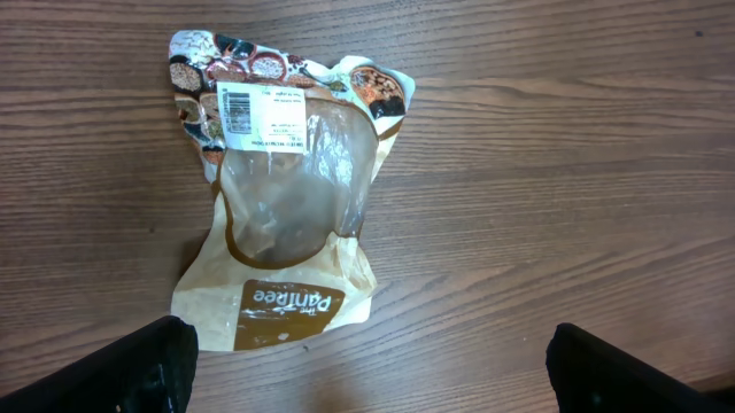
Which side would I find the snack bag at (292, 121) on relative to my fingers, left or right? Left.
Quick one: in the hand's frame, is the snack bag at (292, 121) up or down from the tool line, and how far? 0.022 metres up.
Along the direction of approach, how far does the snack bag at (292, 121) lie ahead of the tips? 0.148 metres.
